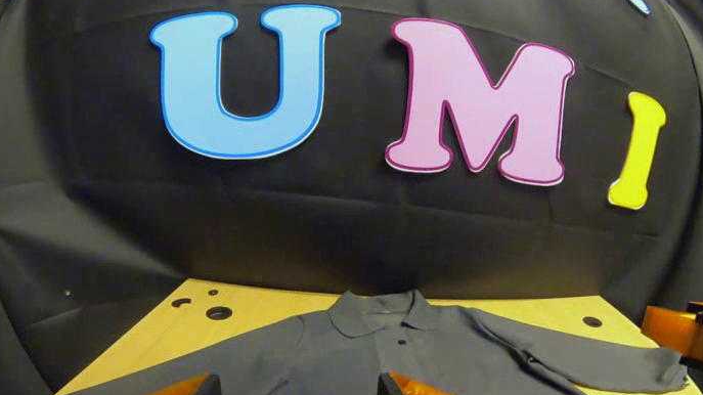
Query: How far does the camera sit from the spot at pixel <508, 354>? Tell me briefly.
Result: About 441 millimeters.
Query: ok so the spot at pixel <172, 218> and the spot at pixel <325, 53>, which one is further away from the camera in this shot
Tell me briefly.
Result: The spot at pixel <172, 218> is deeper.
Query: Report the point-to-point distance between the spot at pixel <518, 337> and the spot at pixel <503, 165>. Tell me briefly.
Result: Approximately 342 millimeters.
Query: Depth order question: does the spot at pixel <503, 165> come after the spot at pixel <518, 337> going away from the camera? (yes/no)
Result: yes
